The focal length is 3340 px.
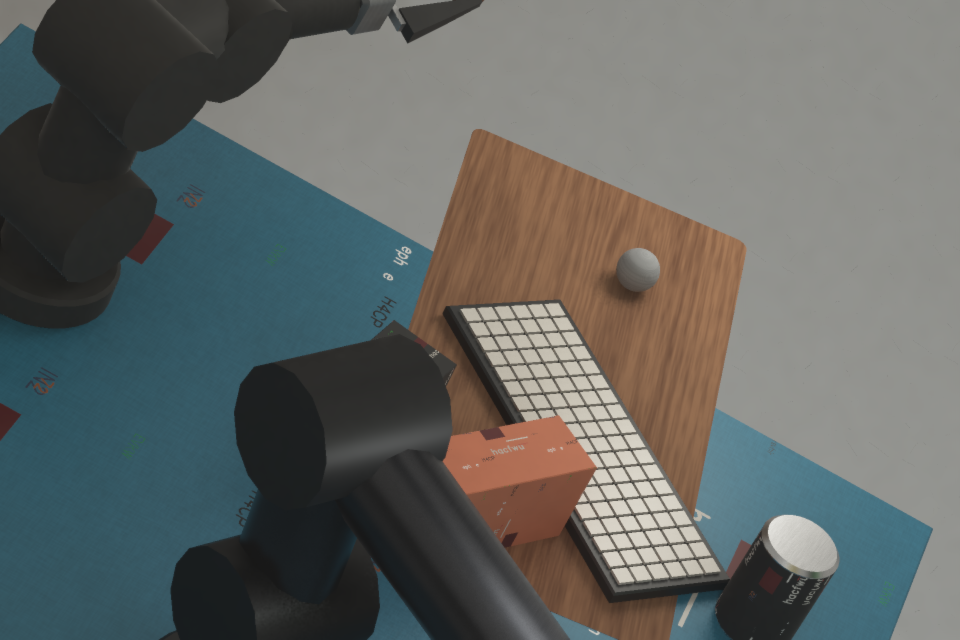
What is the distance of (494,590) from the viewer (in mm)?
2460

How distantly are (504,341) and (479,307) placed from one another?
0.158 ft

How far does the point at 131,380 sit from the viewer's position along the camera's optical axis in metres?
2.908

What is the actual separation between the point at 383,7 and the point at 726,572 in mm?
610

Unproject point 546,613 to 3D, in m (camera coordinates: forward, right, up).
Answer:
(2.492, 0.050, -0.219)

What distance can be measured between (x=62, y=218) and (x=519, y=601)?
60.6 centimetres

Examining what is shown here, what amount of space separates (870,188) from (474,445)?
1.965 m

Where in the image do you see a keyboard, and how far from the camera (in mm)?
(628,478), 3031 mm

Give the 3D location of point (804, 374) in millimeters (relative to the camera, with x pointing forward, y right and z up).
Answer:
(4361, 424, -71)

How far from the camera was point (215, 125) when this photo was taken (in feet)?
14.048

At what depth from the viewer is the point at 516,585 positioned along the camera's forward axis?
2.475 m

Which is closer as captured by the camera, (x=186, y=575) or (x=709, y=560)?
(x=186, y=575)

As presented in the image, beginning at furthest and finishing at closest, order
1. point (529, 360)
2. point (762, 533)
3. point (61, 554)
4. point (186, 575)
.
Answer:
point (529, 360) > point (762, 533) > point (61, 554) > point (186, 575)

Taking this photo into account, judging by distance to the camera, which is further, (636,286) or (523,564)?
(636,286)

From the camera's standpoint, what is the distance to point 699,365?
3.218m

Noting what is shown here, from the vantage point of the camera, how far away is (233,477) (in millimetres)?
2867

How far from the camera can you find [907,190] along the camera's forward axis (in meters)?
4.762

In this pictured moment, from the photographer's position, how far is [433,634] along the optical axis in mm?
2478
